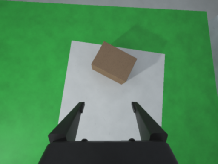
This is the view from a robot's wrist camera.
what is distance of the surface at <126, 68> to the camera
[A] 54 mm
[B] 195 mm
[C] 102 mm
[D] 372 mm
Answer: [D]
For my depth test, please say which of the surface at <201, 40> and the box located at <113, 63> is the farther object.
[A] the surface at <201, 40>
[B] the box located at <113, 63>
Answer: [A]
If you stretched a string from the box located at <113, 63> straight to the surface at <210, 72>, how long would it be?
[A] 411 mm
[B] 847 mm
[C] 199 mm
Answer: [A]
Which lies at a shorter distance from the camera: the surface at <101, 46> or the surface at <169, 48>?
[A] the surface at <101, 46>
[B] the surface at <169, 48>
Answer: [A]
Measure the surface at <101, 46> to the surface at <169, 48>, straight line.
[A] 969 mm
[B] 287 mm
[C] 156 mm
[D] 528 mm
Answer: [B]
